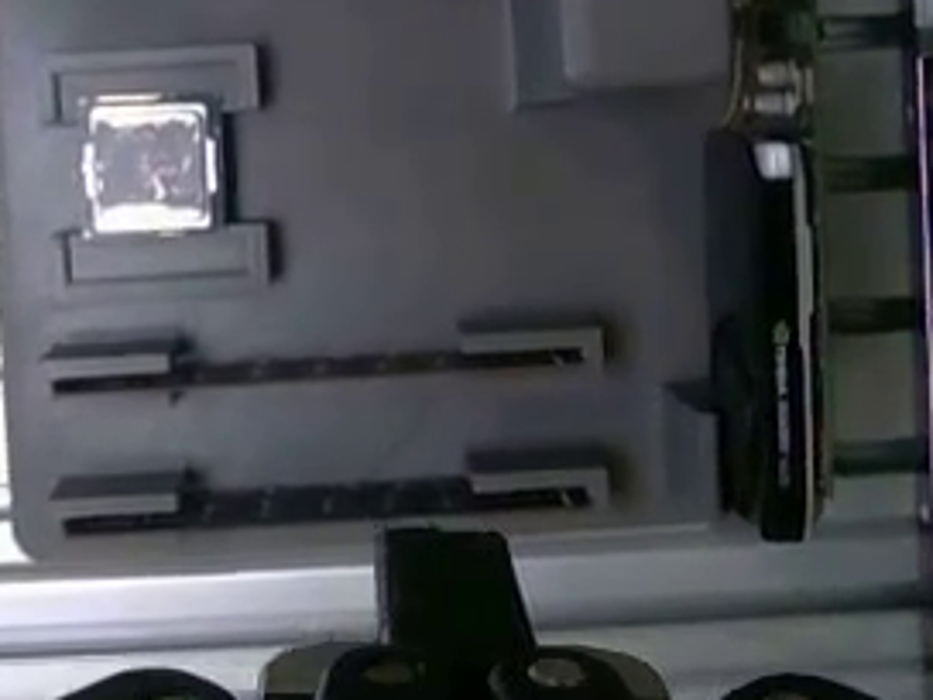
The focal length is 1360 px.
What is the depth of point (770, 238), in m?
0.293
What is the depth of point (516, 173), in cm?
36.4
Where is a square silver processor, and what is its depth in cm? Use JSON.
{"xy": [152, 149], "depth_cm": 35.2}
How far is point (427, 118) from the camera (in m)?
0.364
